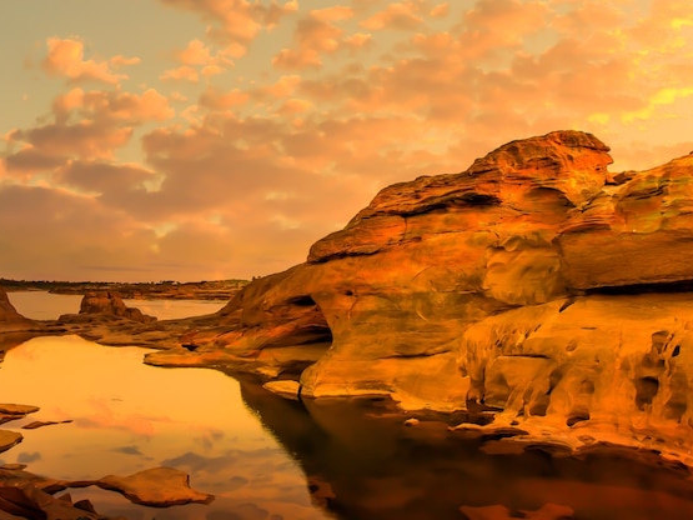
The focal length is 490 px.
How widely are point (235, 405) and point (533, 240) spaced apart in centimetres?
1602

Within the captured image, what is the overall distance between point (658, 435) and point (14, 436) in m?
19.8

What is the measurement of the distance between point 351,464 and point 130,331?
47.6 meters

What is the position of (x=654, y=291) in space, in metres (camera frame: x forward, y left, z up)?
(17.09, -10.85, -1.12)

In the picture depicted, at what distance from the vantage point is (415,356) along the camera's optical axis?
23.6 m

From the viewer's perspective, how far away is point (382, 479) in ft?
40.9

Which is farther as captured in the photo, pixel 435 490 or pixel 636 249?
pixel 636 249

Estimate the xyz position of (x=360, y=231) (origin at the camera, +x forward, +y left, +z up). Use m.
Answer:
(29.27, -0.83, 1.69)

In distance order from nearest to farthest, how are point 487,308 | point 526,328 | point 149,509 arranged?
point 149,509 < point 526,328 < point 487,308

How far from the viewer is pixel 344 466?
13523 millimetres

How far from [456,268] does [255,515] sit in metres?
17.0

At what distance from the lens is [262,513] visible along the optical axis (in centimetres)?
1062

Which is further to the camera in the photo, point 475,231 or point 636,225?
point 475,231

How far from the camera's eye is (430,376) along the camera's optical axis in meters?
22.0

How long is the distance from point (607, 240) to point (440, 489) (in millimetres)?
11488

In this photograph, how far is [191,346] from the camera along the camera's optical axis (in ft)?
137

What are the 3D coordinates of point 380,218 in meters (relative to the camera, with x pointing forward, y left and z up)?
(29.11, -2.03, 2.50)

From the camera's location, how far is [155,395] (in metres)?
23.6

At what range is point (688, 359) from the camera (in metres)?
14.0

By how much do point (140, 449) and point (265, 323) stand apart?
21.7 meters

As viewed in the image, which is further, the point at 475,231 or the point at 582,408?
the point at 475,231

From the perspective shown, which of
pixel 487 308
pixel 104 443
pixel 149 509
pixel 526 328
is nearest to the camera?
pixel 149 509

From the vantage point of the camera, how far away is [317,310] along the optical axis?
33.7m
